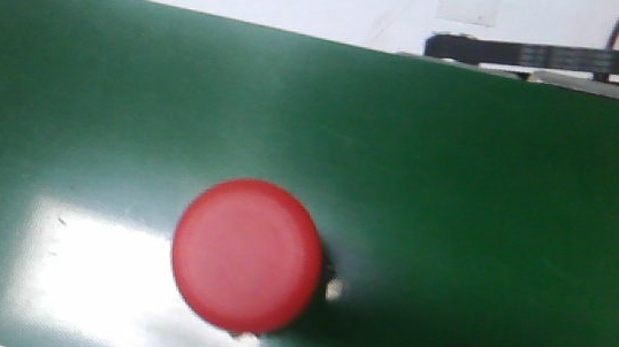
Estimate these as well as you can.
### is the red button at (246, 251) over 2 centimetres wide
Yes.

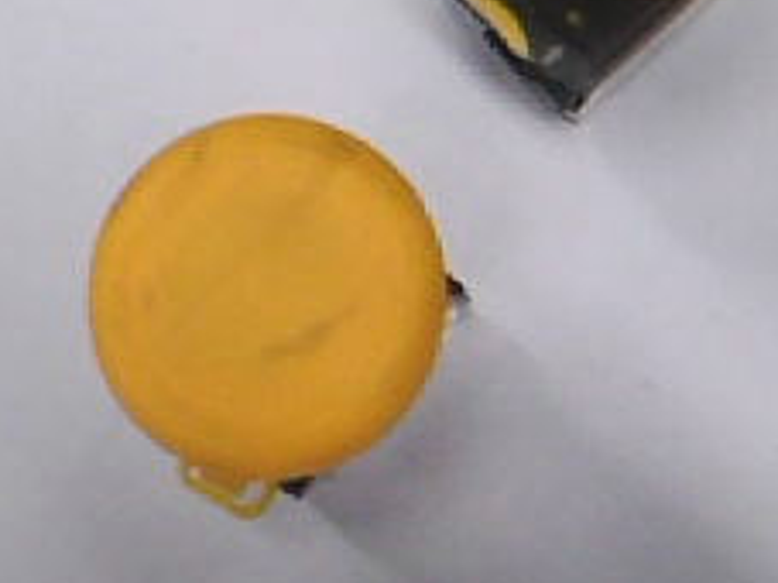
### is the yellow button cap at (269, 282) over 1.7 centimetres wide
Yes.

